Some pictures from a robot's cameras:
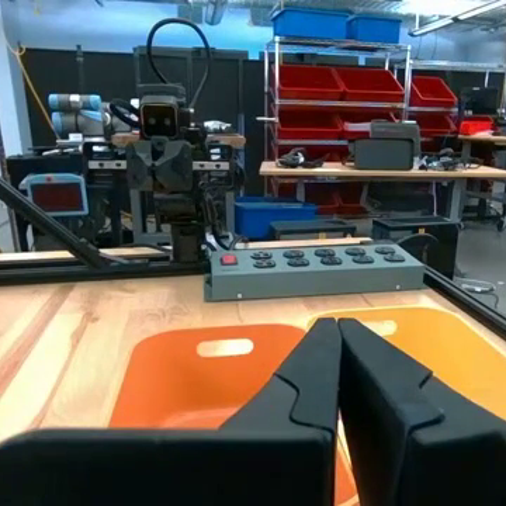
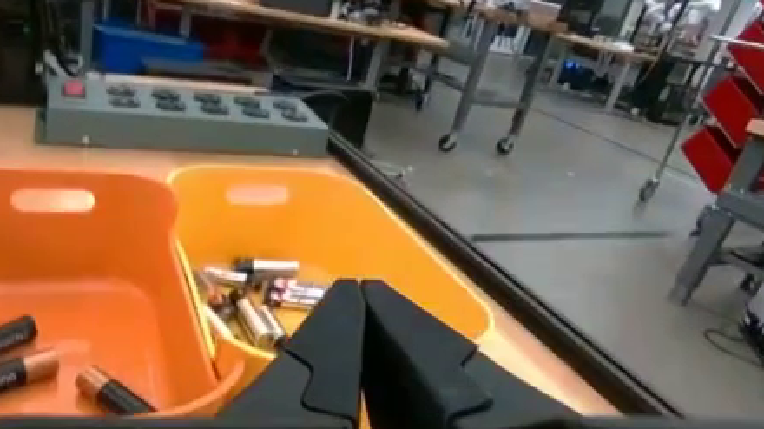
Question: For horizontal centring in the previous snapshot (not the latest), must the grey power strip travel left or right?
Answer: left

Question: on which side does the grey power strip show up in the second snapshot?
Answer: left

